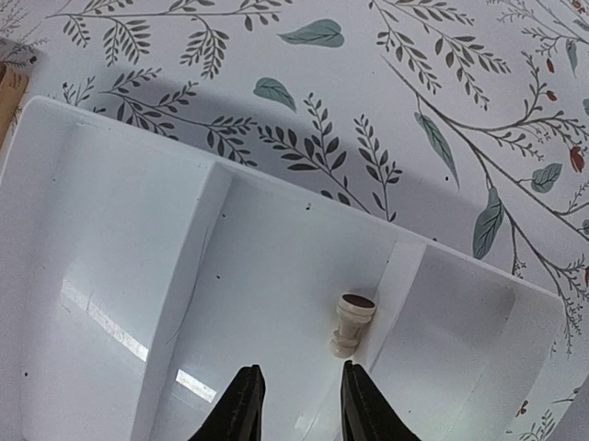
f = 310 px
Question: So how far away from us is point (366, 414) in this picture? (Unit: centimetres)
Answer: Estimated at 6.4 centimetres.

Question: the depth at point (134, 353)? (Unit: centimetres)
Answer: Roughly 13.4 centimetres.

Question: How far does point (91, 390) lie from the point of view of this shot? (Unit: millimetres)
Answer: About 134 millimetres from the camera.

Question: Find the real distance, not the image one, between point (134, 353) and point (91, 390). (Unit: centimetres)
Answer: Around 4.7 centimetres, point to point.

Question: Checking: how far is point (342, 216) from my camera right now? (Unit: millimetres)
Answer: Estimated at 136 millimetres.

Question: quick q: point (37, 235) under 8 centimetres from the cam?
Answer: no

